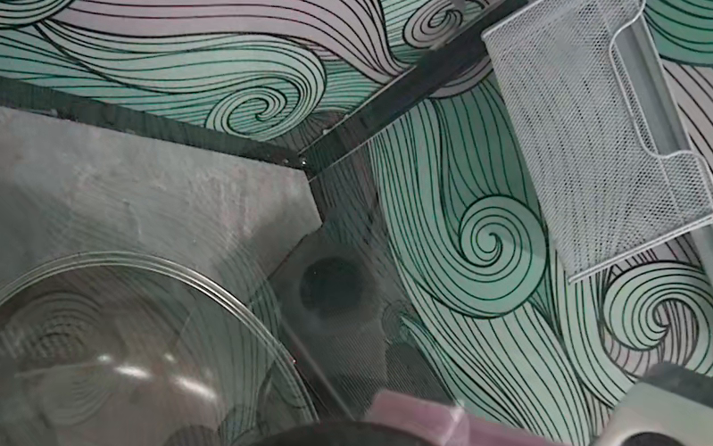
The z-distance from the camera to the spot at pixel x=506, y=191 is 75 centimetres.
Looking at the spot at pixel x=514, y=149 and the spot at pixel x=95, y=157, the one further back is the spot at pixel x=514, y=149.
Judging by eye, the spot at pixel x=680, y=96 is 67 centimetres from the camera.
The estimated distance from the spot at pixel x=514, y=149 to the spot at pixel x=95, y=157 is 47 centimetres.
The 3D distance between the spot at pixel x=680, y=96 and the spot at pixel x=252, y=77 comes to 46 centimetres.
The distance of the spot at pixel x=506, y=191 from the spot at pixel x=173, y=131 is about 39 centimetres.
The distance between the lens and the spot at pixel x=13, y=299 is 34 centimetres.
